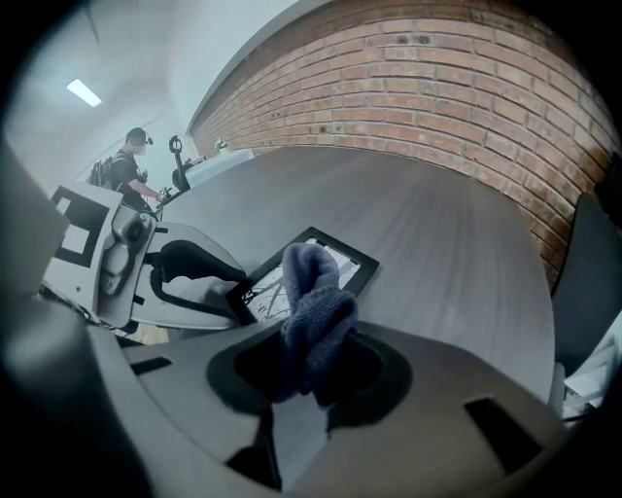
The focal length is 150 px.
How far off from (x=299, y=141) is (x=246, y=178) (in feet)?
1.630

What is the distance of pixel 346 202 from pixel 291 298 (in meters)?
0.236

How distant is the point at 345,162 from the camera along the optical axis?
0.448 m

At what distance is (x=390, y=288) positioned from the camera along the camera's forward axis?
0.151 meters

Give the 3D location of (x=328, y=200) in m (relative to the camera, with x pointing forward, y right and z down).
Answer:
(0.292, 0.039, -0.094)

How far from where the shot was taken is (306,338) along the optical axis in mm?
78

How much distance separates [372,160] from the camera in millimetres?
451

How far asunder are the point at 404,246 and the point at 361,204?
12.0cm

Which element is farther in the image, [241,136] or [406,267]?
[241,136]

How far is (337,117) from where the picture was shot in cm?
52.9

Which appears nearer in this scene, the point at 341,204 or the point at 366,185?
the point at 341,204

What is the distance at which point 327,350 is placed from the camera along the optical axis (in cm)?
7.6

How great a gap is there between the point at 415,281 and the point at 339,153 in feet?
1.924

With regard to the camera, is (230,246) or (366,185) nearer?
(230,246)

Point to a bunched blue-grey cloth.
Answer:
[317,315]

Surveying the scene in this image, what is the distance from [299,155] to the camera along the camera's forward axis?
60.2cm

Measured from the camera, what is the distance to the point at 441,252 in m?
0.168

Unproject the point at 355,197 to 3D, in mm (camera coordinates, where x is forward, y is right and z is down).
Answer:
(288, 94, -101)
